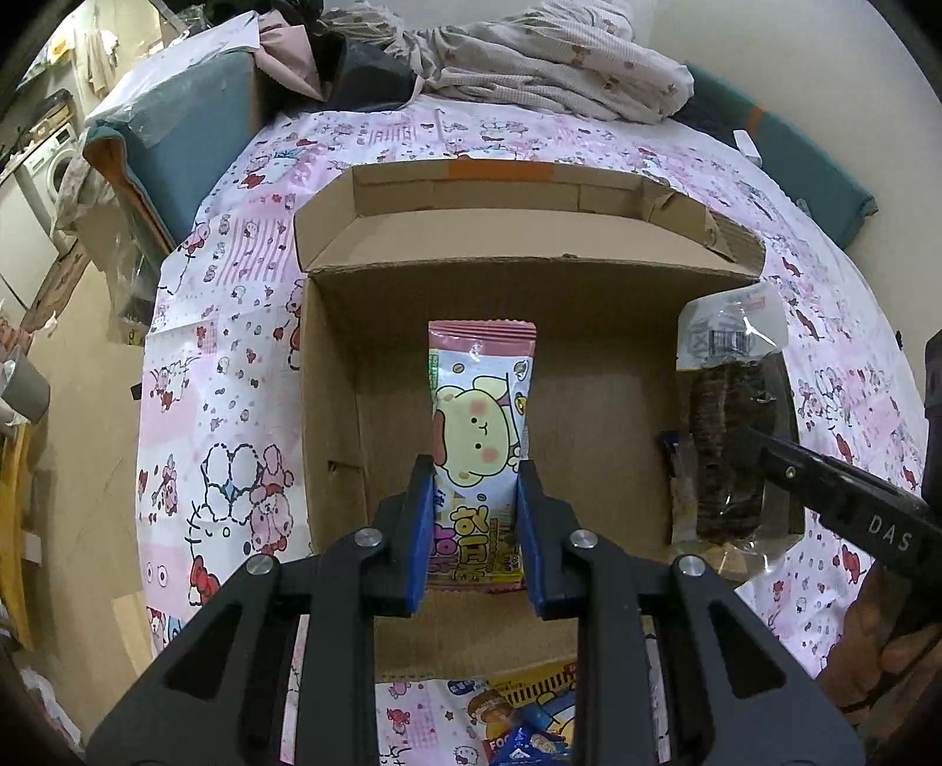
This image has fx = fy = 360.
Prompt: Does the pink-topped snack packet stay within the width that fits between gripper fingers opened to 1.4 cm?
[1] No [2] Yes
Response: [1] No

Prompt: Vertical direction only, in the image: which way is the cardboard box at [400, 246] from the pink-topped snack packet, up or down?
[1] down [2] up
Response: [2] up

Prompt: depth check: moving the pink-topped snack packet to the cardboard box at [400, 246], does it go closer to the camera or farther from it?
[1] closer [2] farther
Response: [2] farther

